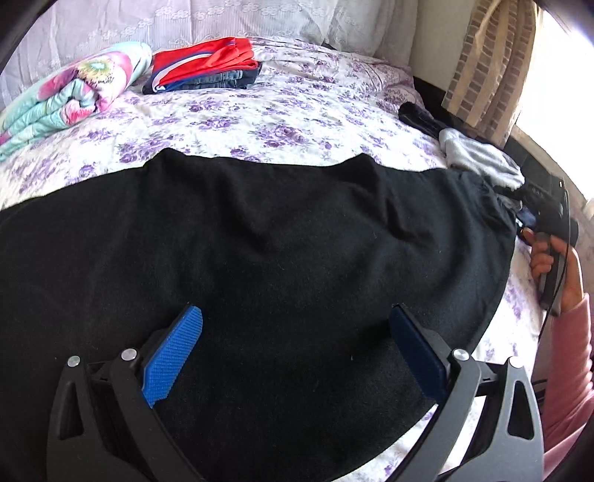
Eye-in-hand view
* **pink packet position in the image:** Pink packet not visible.
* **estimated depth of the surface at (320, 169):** 201 mm.
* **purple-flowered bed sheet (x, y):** (259, 122)
